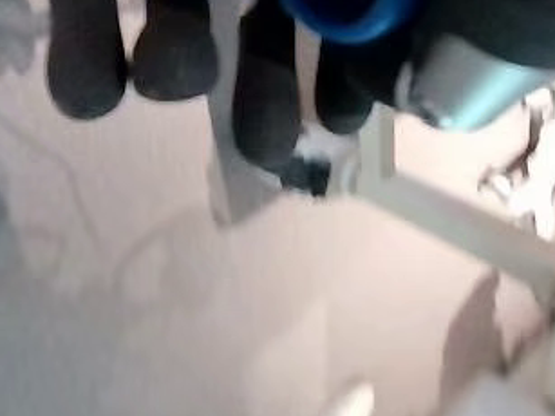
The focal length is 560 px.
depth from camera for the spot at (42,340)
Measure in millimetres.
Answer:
Maybe 658 millimetres.
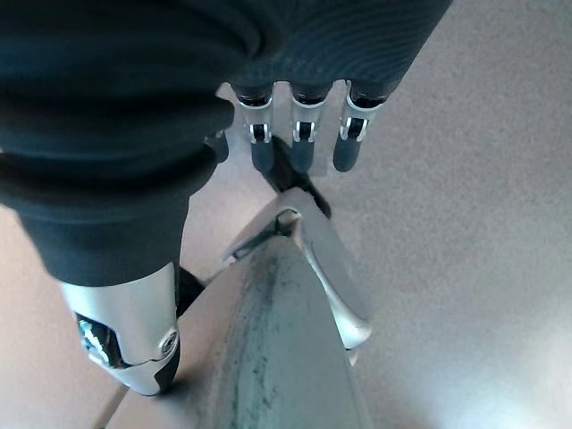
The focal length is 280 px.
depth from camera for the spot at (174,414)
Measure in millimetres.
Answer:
Maybe 88 millimetres.
